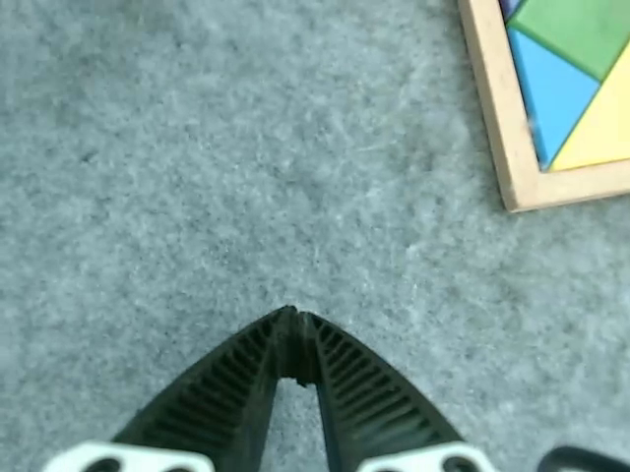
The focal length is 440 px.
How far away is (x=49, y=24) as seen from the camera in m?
0.141

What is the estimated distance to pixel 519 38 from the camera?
13.9 cm

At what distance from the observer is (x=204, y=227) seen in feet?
0.445

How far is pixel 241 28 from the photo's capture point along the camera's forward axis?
145mm

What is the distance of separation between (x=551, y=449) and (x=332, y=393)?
82 millimetres

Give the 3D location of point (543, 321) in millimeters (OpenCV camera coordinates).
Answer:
(67, 26, 137)

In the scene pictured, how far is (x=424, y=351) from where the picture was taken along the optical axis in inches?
5.27

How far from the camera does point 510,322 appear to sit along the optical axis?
137 mm

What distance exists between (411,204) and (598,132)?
0.061 metres

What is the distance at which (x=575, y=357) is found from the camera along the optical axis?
0.448 feet

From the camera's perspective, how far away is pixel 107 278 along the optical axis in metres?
0.132

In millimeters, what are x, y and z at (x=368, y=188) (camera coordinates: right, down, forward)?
(13, -15, 140)

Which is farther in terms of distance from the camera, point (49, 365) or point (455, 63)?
point (455, 63)

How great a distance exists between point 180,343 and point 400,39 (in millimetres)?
119

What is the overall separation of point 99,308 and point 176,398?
57 mm

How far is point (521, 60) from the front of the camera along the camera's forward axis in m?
0.139

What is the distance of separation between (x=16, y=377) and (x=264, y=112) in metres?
0.106

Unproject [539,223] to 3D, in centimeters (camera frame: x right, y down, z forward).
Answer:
(6.8, -0.4, 14.2)

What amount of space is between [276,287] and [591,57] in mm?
122

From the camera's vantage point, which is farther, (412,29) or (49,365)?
(412,29)
